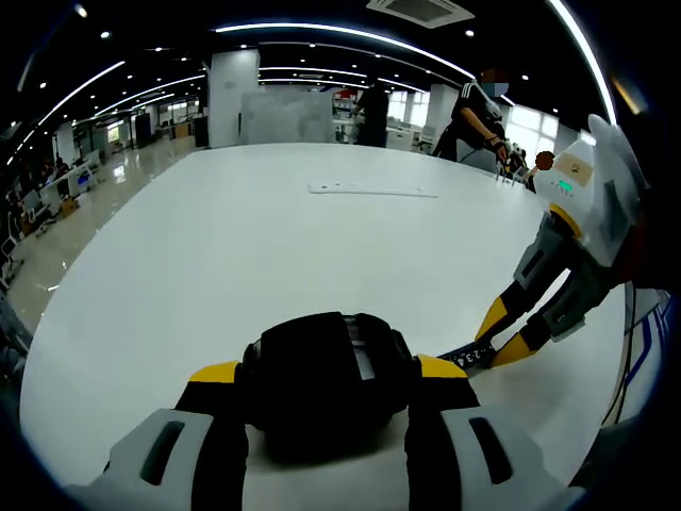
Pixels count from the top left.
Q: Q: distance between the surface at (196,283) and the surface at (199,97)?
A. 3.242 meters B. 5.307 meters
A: B
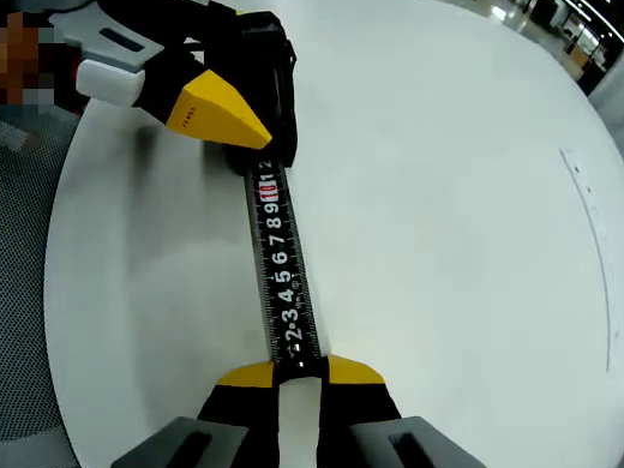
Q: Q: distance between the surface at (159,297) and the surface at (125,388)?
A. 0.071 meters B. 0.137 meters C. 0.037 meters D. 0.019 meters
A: A
